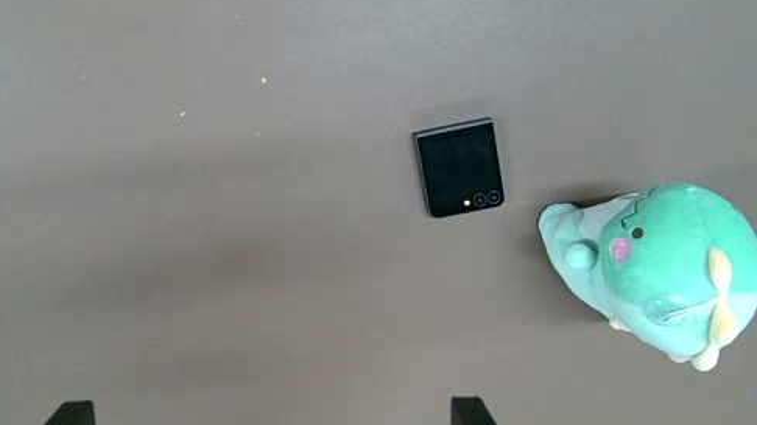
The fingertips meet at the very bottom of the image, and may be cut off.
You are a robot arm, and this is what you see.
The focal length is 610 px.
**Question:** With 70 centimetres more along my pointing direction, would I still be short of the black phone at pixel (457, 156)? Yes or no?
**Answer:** No.

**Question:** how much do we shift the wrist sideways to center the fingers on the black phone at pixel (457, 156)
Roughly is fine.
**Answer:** 15 centimetres to the right.

